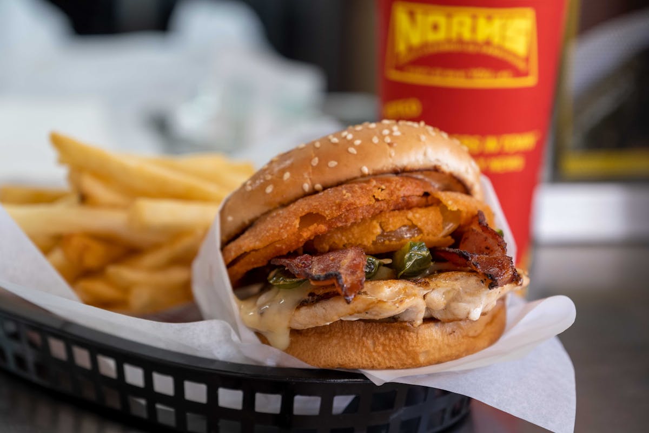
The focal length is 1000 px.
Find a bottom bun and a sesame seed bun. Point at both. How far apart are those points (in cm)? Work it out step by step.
Bottom bun: pixel (395, 341), depth ≈ 39.6 cm
Sesame seed bun: pixel (346, 166), depth ≈ 41.7 cm
Offset in the image plane ≈ 7.3 cm
Depth offset = 41.7 − 39.6 = 2.1 cm
Distance = √(offset in the image plane² + depth offset²) = √(7.3² + 2.1²) = 7.6 cm
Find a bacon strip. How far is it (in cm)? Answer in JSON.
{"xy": [330, 269], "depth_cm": 38.5}
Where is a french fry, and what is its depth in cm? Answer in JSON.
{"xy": [136, 172], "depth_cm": 49.6}
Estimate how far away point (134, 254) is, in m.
0.518
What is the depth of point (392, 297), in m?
0.388
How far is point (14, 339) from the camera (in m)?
0.451
